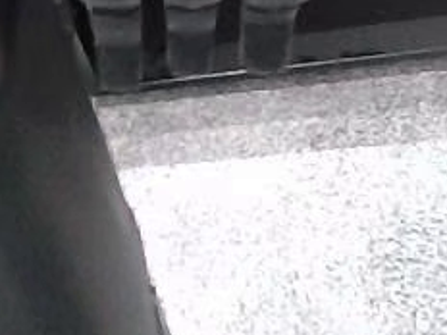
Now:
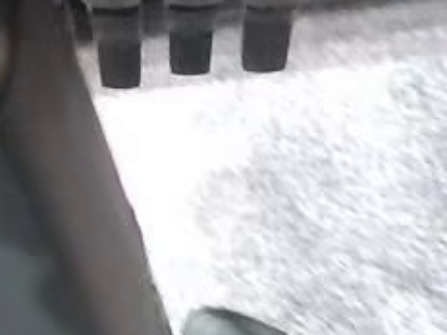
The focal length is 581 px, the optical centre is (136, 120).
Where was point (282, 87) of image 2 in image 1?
[400, 160]
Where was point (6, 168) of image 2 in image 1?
on the gripper
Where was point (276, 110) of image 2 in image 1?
[397, 192]
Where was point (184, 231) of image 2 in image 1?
out of view
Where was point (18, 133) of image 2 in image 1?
on the gripper
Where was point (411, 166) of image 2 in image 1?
out of view
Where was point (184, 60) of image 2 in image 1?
on the gripper
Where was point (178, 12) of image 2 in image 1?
on the gripper
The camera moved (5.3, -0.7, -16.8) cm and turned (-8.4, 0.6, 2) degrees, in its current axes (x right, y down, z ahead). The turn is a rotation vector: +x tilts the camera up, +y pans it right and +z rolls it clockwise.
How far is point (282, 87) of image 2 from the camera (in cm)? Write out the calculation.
Match in image 1: (400, 160)
Lens distortion: small
Without the rotation = (400, 160) rotated by (8.4, -0.6, -2) degrees = (393, 66)
Disparity in x = 393 - 282 = 111 px
Pixels from centre = 393 - 136 = 257 px
Depth = (focal length * move right - pixels from centre * move ahead) / disparity = (581 * 5.3 - 257 * (-16.8)) / 111 = (3079.3 - (-4317.6)) / 111 = 7396.9 / 111 = 66.6 cm
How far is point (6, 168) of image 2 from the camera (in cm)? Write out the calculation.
Match in image 1: it moves with the camera, so can't triangulate
Depth: about 6.7 cm
